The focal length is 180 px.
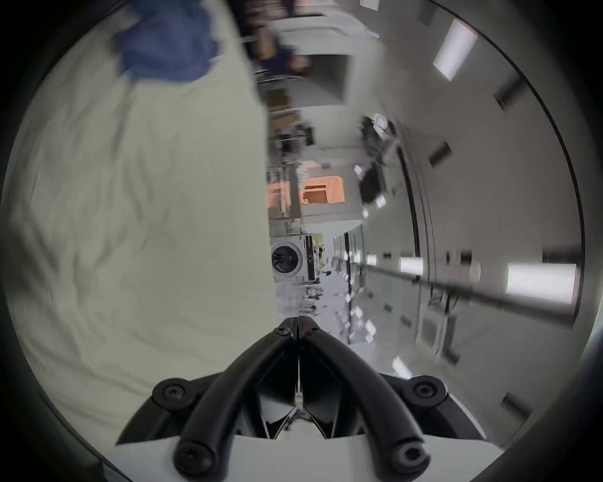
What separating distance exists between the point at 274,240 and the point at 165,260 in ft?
6.590

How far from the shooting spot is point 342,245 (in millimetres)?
9125

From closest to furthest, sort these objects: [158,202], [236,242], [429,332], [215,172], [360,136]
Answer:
1. [158,202]
2. [215,172]
3. [236,242]
4. [429,332]
5. [360,136]

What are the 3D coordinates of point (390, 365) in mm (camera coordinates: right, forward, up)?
(3828, 5891, -5366)

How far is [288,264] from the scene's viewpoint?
2313 millimetres

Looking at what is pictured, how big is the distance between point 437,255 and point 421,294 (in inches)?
76.74

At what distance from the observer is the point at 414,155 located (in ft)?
18.484

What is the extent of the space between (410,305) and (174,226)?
8840 millimetres

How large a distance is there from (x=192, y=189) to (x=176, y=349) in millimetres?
343

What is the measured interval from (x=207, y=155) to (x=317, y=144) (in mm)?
7107

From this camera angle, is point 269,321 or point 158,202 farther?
point 269,321

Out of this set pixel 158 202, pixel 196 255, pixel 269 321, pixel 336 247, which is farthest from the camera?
pixel 336 247

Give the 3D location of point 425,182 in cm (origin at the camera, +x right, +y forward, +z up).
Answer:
(459.0, 539.3, 219.6)

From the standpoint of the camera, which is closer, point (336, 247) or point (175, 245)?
point (175, 245)

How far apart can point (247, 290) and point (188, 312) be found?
1.142ft

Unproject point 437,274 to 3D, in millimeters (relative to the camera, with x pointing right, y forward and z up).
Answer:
(4845, 5144, -1182)

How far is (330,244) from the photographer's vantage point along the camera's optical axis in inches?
358.98

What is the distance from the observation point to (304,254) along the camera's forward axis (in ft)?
7.300

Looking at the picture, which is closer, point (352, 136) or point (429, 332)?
point (429, 332)

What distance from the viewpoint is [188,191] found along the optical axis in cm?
33.5

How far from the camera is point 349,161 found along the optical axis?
6600 mm

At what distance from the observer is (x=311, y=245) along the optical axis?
7.333 ft

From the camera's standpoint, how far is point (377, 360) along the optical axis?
19.543 ft
